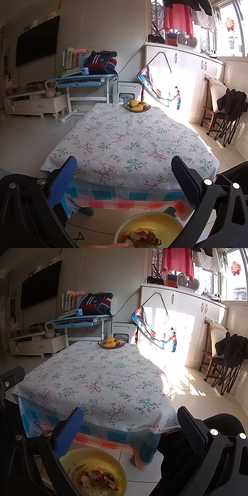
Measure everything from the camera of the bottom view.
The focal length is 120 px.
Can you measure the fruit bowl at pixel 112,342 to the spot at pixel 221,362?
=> The distance is about 46.0 inches.
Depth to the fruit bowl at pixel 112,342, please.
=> Estimated at 22.4 inches.
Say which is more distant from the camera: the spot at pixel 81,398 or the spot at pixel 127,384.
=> Looks like the spot at pixel 127,384.
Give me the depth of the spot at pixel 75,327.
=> Its depth is about 62.1 inches.
